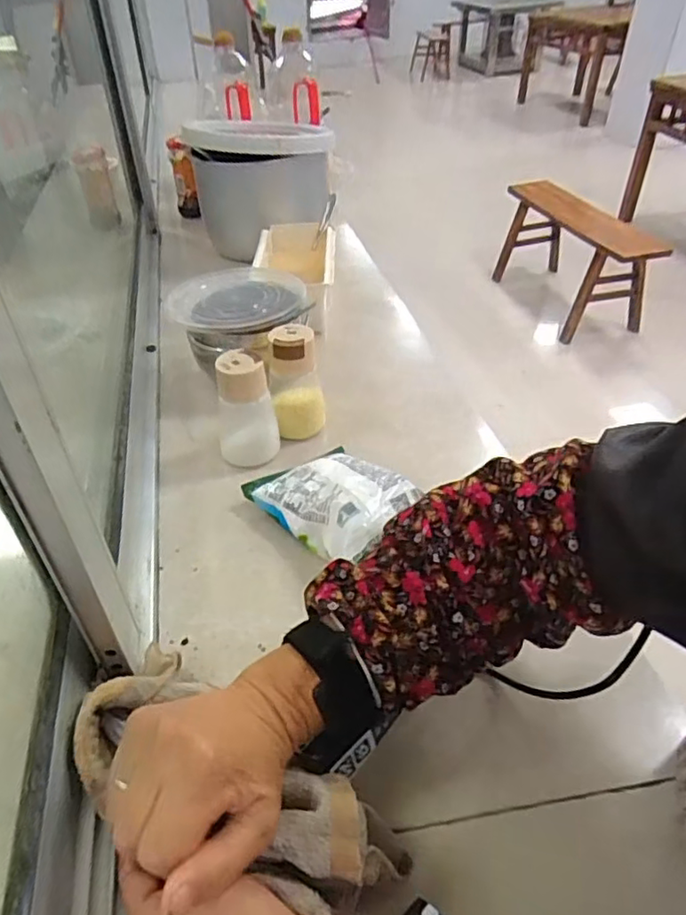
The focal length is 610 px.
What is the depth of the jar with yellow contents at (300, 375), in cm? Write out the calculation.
Opposite edges: (287, 325), (304, 441)
Real size ≈ 12.2 cm
Apparent size = sqrt((304 - 287)^2 + (441 - 325)^2) = 117 px
Depth = focal length * real size / apparent size = 610 * 12.2 / 117 = 63.6 cm
